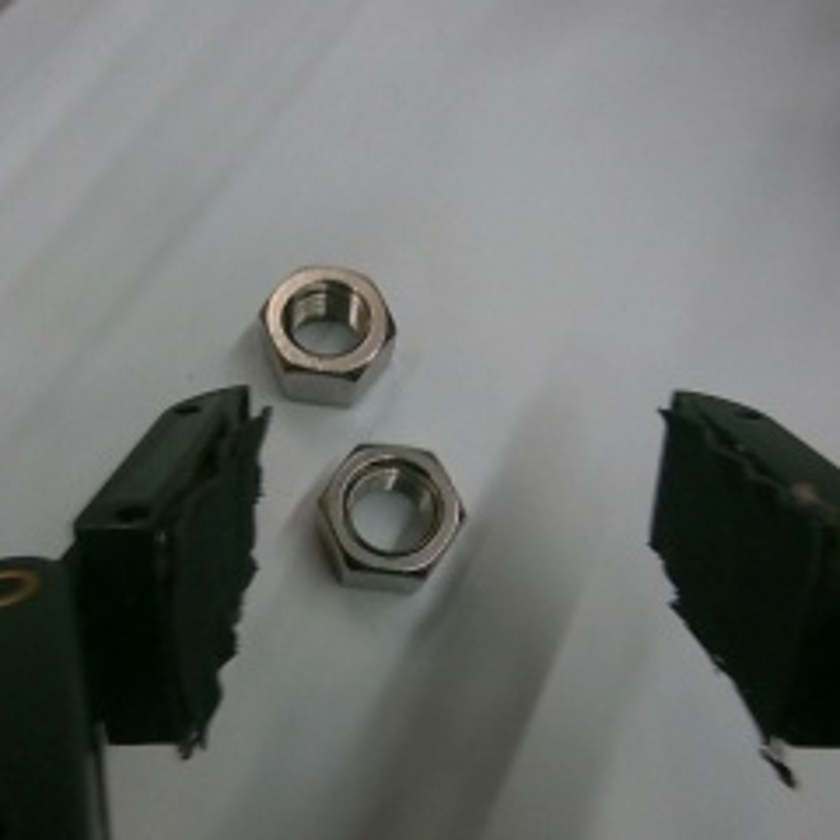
How wide is the large silver hex nut seen at column 379, row 561 from the gripper's point of view?
=> 2.2 centimetres
How far does the camera sit from the large silver hex nut seen at column 379, row 561?
=> 11.5 centimetres
